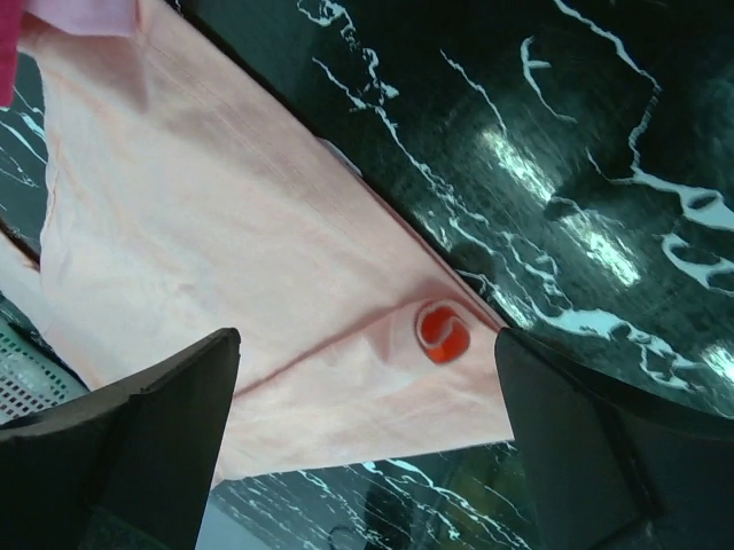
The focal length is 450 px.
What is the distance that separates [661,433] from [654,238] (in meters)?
0.102

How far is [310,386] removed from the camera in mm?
326

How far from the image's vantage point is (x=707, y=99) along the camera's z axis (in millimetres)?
116

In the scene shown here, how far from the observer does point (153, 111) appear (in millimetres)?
219

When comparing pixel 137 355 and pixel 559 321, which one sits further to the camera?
pixel 137 355

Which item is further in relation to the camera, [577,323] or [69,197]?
[69,197]

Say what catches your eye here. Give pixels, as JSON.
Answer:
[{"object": "light pink t-shirt", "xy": [80, 14]}]

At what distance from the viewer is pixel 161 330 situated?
0.398m

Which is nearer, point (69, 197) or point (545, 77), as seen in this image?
point (545, 77)

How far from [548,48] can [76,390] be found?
0.796 m

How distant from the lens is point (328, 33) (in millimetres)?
152

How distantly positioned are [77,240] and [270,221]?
22.4 cm

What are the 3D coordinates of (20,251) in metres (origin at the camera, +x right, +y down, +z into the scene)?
(-0.349, -0.028, 0.441)

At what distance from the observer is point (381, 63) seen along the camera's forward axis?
5.93 inches

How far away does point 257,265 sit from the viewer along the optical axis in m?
0.261

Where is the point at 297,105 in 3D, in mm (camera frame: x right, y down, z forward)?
(-29, -69, 178)

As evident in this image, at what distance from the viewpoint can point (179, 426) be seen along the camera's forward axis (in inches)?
4.03

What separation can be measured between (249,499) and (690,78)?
74.6cm
